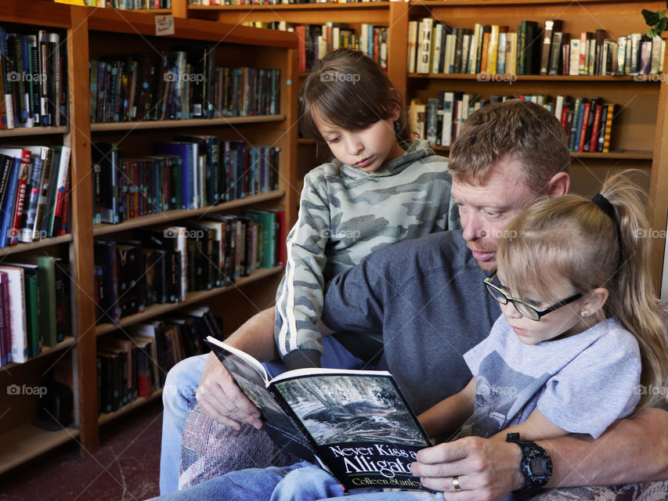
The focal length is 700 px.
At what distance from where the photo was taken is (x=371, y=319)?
4.82 feet

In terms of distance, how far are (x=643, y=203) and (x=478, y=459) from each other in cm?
49

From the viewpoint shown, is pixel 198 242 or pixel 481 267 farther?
pixel 198 242

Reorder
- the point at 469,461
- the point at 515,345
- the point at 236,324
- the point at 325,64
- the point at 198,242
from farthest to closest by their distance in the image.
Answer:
1. the point at 236,324
2. the point at 198,242
3. the point at 325,64
4. the point at 515,345
5. the point at 469,461

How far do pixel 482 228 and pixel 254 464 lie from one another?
0.67m

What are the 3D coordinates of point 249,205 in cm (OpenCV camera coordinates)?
(-42, -23, 349)

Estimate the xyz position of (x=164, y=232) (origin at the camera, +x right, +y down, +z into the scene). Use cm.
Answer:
(-68, -7, 279)

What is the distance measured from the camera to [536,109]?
51.7 inches

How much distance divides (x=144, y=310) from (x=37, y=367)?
44cm

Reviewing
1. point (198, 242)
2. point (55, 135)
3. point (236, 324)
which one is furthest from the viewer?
point (236, 324)

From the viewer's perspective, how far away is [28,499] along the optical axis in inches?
85.4

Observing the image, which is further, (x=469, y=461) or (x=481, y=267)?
(x=481, y=267)

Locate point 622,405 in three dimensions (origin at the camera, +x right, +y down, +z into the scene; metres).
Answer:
(0.42, 0.23, 1.03)

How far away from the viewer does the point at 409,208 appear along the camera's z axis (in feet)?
5.54

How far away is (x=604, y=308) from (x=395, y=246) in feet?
1.58

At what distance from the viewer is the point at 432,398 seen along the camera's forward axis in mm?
1382

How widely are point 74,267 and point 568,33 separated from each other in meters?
2.83

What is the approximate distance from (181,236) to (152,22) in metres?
0.83

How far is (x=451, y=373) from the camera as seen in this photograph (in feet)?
4.51

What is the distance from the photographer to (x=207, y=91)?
292 cm

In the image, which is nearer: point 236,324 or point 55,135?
point 55,135

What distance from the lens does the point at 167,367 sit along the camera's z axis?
2.83 m

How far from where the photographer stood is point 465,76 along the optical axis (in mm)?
3885
